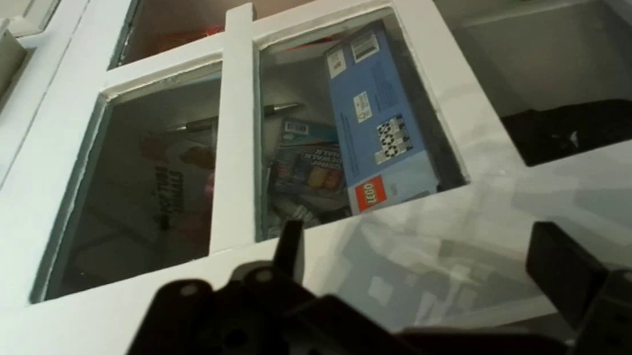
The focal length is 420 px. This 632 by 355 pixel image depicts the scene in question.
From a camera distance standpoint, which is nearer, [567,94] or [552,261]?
[552,261]

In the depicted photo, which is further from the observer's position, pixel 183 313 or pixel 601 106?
pixel 601 106

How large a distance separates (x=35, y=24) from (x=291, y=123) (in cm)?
28.4

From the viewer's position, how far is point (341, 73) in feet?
1.135

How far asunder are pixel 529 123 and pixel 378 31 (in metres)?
0.220

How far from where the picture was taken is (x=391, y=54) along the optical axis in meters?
0.323

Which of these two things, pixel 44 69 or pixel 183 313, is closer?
pixel 183 313

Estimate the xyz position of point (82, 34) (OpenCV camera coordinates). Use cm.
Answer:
(-23.7, -14.5, 44.2)

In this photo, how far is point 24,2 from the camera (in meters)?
0.465

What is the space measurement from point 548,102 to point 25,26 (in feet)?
1.829

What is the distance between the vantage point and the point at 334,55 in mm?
365

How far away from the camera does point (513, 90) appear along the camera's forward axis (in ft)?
1.432

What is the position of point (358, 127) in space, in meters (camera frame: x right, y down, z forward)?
(0.031, -0.036, 0.300)

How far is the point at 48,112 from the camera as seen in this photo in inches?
14.76

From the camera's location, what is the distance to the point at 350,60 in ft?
1.140

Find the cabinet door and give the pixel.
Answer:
(239,155)

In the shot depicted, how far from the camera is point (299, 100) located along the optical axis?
40.9 cm

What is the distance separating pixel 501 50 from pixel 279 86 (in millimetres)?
215
